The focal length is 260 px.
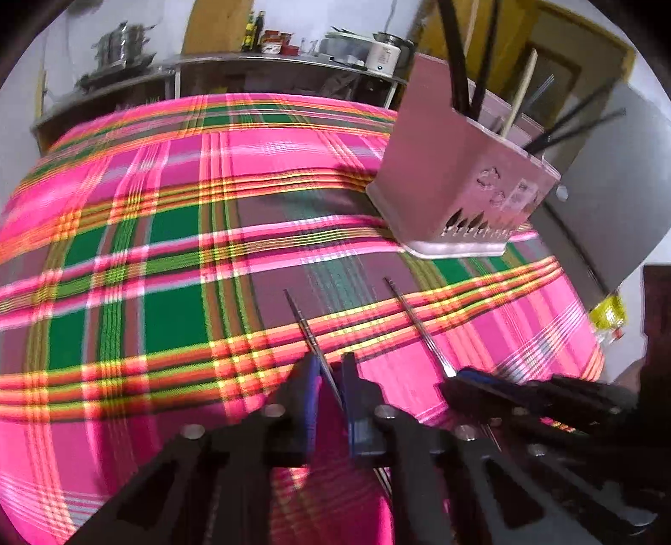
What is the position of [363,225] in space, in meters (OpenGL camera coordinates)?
(0.022, 0.036, -0.200)

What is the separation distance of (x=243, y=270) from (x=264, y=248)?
21 millimetres

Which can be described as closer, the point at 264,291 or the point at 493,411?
the point at 493,411

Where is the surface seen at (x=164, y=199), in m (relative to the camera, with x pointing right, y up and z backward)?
(-0.134, 0.061, -0.169)

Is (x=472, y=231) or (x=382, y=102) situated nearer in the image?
(x=472, y=231)

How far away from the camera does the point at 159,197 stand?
17.0cm

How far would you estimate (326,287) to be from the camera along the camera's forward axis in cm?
15.6

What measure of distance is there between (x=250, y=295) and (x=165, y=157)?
7.56 inches

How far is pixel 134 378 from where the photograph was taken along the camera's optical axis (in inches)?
3.67

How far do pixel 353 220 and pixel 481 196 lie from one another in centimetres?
10.1

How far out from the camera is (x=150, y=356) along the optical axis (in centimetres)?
10.3

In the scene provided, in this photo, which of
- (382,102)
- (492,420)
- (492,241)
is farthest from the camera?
(382,102)

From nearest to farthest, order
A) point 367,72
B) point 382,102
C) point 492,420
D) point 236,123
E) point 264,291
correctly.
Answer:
point 492,420 → point 264,291 → point 236,123 → point 367,72 → point 382,102

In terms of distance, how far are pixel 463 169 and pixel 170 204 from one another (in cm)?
20.8

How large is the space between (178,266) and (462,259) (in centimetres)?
22.0

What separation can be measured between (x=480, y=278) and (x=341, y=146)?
8.29 inches

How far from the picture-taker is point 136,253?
135 mm

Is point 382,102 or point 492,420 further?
point 382,102

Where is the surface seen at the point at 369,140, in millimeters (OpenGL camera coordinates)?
(48, 185, -329)

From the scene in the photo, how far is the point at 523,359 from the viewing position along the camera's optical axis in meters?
0.161

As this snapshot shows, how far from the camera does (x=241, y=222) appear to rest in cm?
17.2

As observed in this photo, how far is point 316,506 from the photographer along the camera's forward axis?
0.081m

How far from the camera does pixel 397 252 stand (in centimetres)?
19.1
